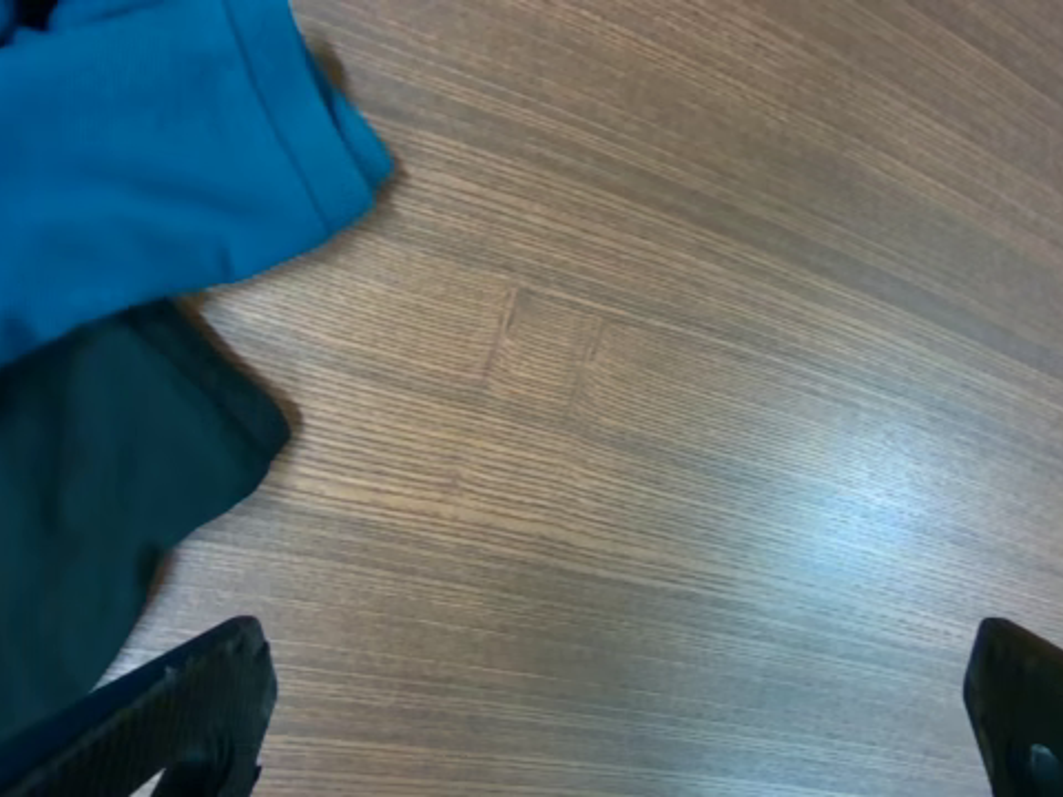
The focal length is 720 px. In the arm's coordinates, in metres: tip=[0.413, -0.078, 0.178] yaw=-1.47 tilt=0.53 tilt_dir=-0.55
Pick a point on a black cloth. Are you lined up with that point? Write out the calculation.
Black cloth: pixel (116, 439)
Spot straight below the gripper: (453, 467)
Offset right in the picture ≈ -0.105 m
Offset up in the picture ≈ 0.015 m
Picture right, in the arm's axes = (cos(yaw), sin(yaw)) = (cos(-1.47), sin(-1.47)) = (0.101, -0.995)
Picture up, in the arm's axes = (-sin(yaw), cos(yaw)) = (0.995, 0.101)
Move = offset right * picture right + offset up * picture up = -0.105 * (0.101, -0.995) + 0.015 * (0.995, 0.101) = (0.004, 0.106) m
New position = tip + move = (0.413, -0.078) + (0.004, 0.106) = (0.417, 0.028) m
Length of the move = sqrt(0.004^2 + 0.106^2) = 0.106 m
Lined up (within 0.02 m)? 0.106 >= 0.02, so no
